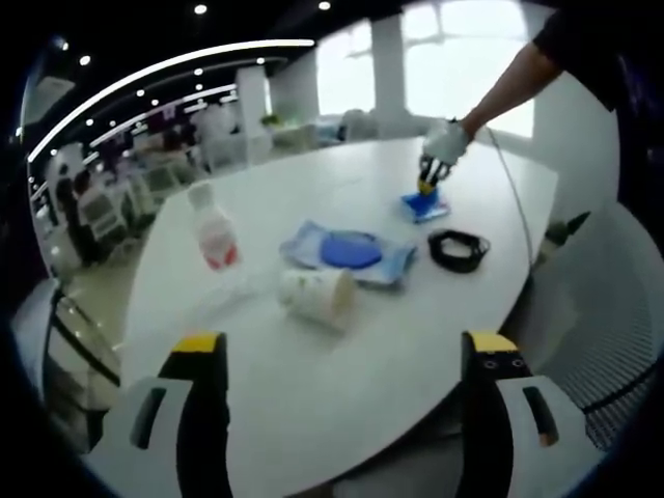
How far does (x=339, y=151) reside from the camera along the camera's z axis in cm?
113.3

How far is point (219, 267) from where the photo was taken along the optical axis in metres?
0.26

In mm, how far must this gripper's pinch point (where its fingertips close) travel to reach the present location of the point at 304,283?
127

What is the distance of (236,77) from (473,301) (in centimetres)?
628.5

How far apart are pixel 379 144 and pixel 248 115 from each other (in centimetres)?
469.7

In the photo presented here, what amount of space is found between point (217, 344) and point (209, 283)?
0.30m

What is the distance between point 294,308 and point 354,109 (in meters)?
3.10

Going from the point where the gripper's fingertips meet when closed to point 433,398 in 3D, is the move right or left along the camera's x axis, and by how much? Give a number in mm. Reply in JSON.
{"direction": "right", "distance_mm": 96}

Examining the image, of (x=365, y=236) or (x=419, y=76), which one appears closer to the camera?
(x=365, y=236)

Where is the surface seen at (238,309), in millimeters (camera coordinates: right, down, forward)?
(-150, 96, 286)

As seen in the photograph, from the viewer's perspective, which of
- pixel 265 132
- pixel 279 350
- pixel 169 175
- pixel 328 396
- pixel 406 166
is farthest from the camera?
pixel 265 132

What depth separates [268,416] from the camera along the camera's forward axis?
0.531 feet

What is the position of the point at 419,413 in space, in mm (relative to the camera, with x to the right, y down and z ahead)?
(77, 166, 157)

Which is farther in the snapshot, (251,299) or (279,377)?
(251,299)

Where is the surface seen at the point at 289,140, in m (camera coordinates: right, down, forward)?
(-0.824, -1.665, 3.218)

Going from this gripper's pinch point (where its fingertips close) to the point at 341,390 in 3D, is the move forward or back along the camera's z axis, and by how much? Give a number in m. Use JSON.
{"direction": "forward", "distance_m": 0.065}

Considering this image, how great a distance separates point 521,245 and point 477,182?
16.33 inches

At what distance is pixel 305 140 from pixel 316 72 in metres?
2.14

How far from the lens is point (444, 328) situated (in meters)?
0.24

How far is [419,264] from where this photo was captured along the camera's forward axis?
34.8 cm

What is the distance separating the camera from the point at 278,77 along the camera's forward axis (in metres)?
4.67

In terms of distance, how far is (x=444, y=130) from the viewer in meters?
0.32

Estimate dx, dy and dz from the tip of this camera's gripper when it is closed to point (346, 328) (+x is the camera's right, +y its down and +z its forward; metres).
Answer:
(0.009, 0.053, 0.133)

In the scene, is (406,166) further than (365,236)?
Yes

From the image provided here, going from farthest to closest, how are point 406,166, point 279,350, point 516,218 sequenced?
point 406,166, point 516,218, point 279,350

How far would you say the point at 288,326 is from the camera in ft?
0.86

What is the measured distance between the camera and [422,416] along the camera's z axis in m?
0.15
